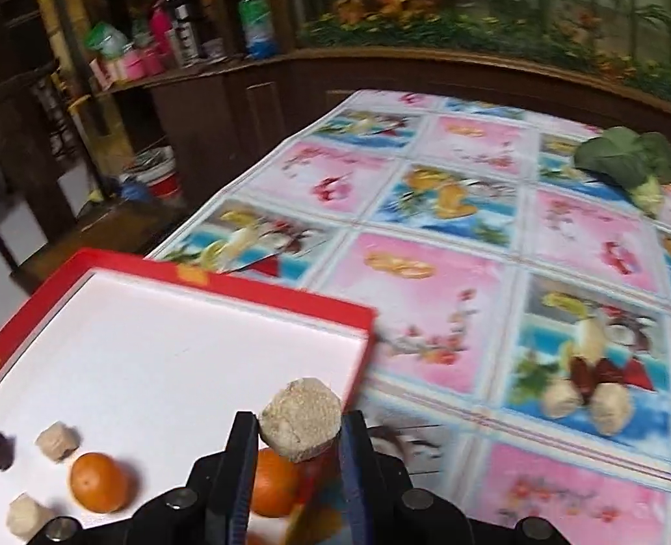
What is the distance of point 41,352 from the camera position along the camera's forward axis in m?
0.239

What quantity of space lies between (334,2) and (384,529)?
1495mm

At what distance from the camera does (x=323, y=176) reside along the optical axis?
41.7 centimetres

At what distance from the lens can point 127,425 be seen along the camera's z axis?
0.196 metres

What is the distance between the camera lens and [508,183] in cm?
39.1

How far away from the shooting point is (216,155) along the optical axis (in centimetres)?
152.1

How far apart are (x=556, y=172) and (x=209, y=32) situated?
1587 millimetres

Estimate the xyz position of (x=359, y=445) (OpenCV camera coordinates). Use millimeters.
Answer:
(7, 43, 95)

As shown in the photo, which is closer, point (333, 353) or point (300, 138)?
point (333, 353)

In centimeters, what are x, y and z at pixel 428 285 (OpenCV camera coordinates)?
(6.7, 0.8, 28.2)

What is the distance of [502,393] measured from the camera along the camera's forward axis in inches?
8.24

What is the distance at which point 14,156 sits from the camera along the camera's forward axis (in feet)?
2.583

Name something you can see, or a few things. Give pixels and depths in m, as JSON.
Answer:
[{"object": "desk", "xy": [592, 298], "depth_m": 0.257}]

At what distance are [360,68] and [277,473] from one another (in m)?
1.307

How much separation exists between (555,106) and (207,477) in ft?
4.211

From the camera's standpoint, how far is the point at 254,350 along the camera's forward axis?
23.9 centimetres

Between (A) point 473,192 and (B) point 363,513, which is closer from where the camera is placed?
(B) point 363,513

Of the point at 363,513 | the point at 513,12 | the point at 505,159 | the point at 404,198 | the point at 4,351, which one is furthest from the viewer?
the point at 513,12
